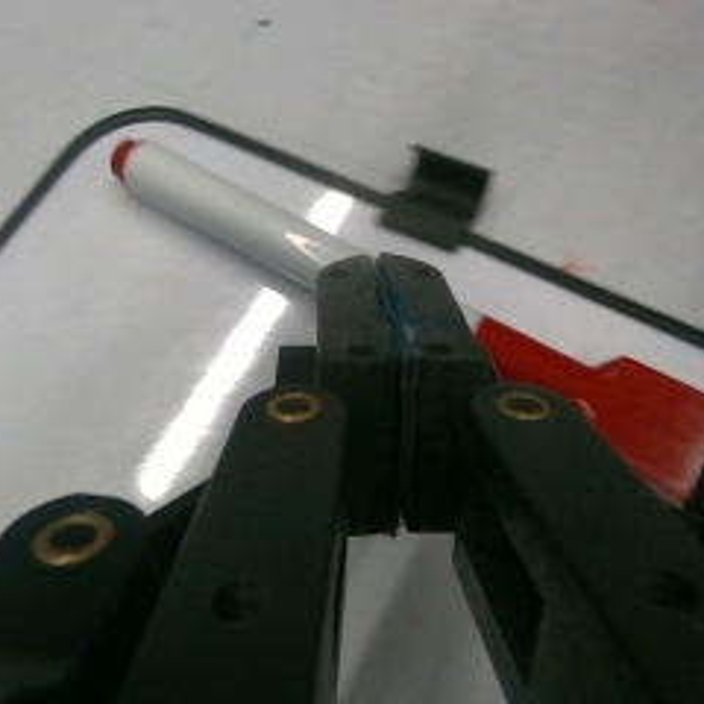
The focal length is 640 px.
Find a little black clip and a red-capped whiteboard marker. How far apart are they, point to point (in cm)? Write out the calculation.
Little black clip: at (438, 195), depth ≈ 12.3 cm
Red-capped whiteboard marker: at (224, 221), depth ≈ 12.0 cm
Difference across the image ≈ 4.1 cm
Depth difference = 12.3 - 12.0 = 0.3 cm
Total distance = √(difference across the image² + depth difference²) = √(4.1² + 0.3²) = 4.1 cm
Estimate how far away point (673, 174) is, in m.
0.128
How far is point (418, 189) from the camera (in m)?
0.125
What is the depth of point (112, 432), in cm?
11.2
